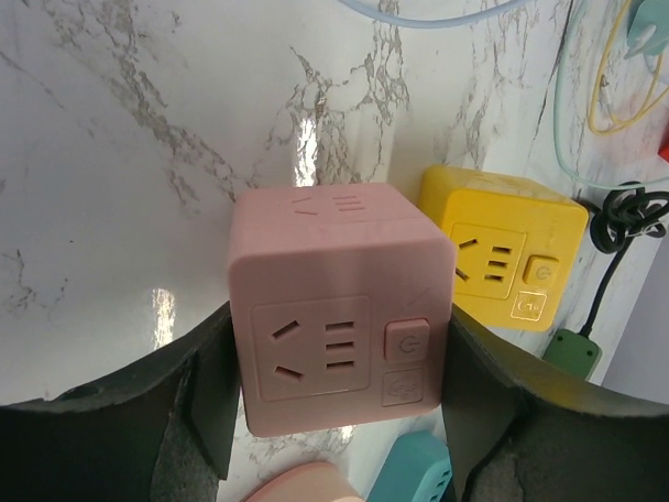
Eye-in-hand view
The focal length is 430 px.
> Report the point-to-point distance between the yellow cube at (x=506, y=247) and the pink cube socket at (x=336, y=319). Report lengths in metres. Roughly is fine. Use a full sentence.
The actual distance between the yellow cube at (x=506, y=247) and the pink cube socket at (x=336, y=319) is close to 0.10 m.
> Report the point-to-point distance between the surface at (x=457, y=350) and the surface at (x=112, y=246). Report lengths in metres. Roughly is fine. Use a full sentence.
The actual distance between the surface at (x=457, y=350) and the surface at (x=112, y=246) is close to 0.11 m.
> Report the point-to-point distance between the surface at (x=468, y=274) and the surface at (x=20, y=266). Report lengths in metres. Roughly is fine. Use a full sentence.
The actual distance between the surface at (x=468, y=274) and the surface at (x=20, y=266) is close to 0.16 m.
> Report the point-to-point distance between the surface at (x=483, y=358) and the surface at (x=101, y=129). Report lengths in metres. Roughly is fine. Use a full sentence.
The actual distance between the surface at (x=483, y=358) and the surface at (x=101, y=129) is close to 0.12 m.
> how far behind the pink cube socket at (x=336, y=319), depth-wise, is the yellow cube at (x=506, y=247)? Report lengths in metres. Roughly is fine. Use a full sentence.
From the camera, the yellow cube at (x=506, y=247) is more distant than the pink cube socket at (x=336, y=319) by 0.07 m.
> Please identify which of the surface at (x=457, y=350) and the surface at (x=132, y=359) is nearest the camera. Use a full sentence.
Of the surface at (x=457, y=350) and the surface at (x=132, y=359), the shallower in depth is the surface at (x=457, y=350).
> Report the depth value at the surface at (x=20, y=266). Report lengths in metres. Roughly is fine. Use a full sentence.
The distance between the lens and the surface at (x=20, y=266) is 0.12 m.
